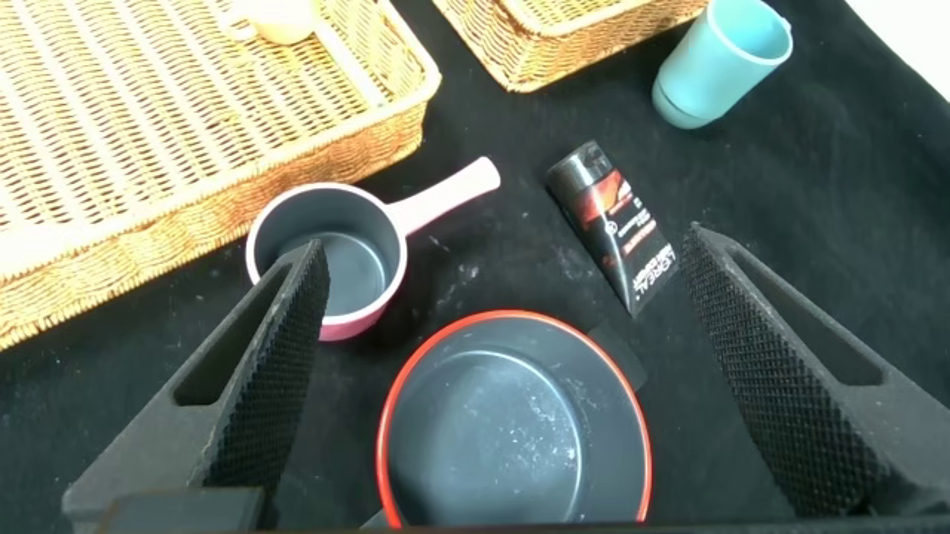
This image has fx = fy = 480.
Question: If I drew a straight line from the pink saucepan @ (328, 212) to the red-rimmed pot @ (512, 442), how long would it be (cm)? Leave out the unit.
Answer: 19

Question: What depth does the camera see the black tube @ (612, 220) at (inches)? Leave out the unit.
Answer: 14

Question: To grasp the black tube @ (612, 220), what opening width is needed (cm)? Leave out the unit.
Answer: 6

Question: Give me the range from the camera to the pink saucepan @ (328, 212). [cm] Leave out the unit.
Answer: 31

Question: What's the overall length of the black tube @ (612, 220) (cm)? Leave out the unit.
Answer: 13

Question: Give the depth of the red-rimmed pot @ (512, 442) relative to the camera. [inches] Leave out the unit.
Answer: 12

